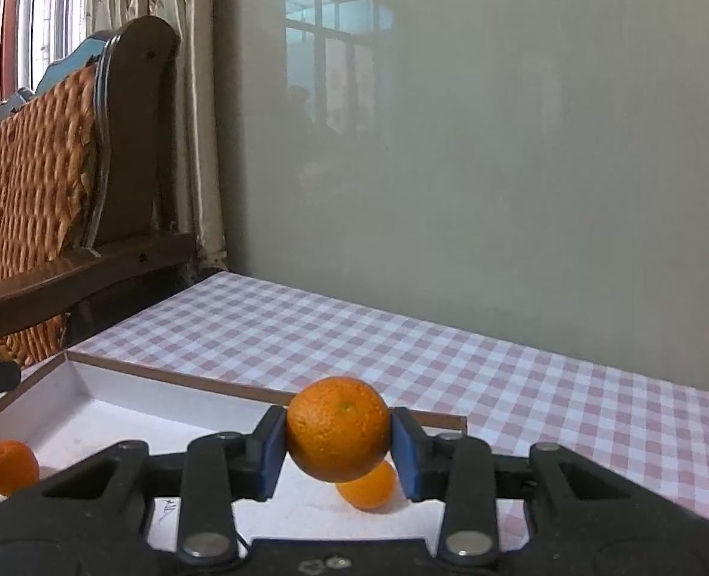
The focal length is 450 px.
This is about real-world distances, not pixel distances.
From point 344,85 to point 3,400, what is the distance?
48.1cm

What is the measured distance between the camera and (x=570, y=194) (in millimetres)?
400

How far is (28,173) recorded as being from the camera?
24.97 inches

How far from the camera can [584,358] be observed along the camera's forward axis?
43.5 cm

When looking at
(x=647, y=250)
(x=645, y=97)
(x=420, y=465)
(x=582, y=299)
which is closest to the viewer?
(x=420, y=465)

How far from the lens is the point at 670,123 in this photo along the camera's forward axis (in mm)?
320

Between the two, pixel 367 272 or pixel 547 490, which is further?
pixel 367 272

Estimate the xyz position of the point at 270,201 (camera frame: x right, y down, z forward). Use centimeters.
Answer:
(-11.8, -12.3, 61.8)

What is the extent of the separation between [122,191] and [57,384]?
0.328 metres

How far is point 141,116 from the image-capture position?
541 millimetres

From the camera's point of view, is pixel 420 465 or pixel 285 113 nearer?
pixel 420 465

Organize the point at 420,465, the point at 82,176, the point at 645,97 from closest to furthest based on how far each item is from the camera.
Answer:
the point at 420,465 < the point at 645,97 < the point at 82,176

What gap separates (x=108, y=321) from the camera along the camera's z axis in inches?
20.91

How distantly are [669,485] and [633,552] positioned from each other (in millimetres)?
280

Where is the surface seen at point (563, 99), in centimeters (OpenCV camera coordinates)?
(20.4, -18.6, 37.4)

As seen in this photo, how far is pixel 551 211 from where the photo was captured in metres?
0.415

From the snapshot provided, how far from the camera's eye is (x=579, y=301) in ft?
1.393

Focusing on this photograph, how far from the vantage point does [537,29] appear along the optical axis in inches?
14.27

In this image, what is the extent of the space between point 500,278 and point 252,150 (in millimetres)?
382

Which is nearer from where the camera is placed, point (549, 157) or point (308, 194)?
point (549, 157)

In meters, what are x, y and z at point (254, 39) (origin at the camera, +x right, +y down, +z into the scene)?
(-0.136, -0.349, 0.545)

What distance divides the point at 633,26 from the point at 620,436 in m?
0.368

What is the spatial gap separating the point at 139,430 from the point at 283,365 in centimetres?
14.7
